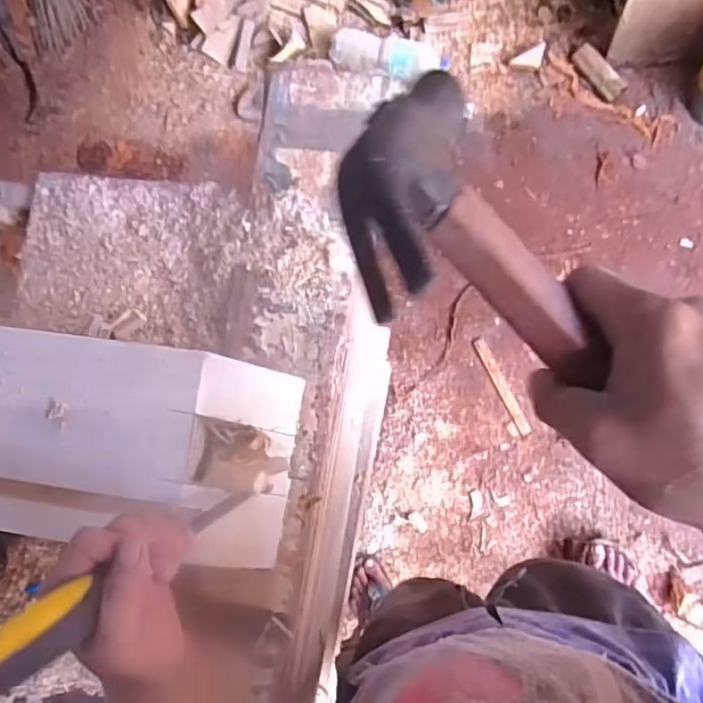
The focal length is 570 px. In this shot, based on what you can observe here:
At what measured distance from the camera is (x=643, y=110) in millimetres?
1503

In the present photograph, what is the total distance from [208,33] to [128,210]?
1216 mm

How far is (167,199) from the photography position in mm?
626

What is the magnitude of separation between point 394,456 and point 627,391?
3.635 ft

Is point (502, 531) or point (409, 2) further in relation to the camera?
point (409, 2)

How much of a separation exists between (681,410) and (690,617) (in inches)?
50.19

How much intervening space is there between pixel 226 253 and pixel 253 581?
0.31 metres

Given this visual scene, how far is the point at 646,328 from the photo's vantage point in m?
0.23

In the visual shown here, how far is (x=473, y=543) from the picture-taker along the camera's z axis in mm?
1250

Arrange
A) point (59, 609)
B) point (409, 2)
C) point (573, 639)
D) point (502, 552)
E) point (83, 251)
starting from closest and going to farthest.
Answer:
point (59, 609)
point (573, 639)
point (83, 251)
point (502, 552)
point (409, 2)

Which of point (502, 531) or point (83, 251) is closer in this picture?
point (83, 251)

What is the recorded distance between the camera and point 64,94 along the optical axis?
5.587 ft

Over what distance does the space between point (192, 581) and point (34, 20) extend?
1.77m

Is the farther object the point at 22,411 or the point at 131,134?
the point at 131,134

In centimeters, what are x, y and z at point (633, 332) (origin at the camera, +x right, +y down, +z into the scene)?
(11.3, -0.4, 23.5)

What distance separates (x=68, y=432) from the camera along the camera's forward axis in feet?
1.51

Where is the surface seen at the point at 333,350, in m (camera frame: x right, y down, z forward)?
(-0.017, 0.007, 0.537)

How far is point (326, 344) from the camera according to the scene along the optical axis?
537 mm

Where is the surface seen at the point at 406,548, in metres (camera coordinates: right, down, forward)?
(0.128, 0.468, 1.252)

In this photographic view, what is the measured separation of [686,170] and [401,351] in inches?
31.02

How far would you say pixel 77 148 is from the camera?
1.65m

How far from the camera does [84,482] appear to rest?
0.45 meters

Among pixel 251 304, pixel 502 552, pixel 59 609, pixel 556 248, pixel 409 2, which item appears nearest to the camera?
pixel 59 609
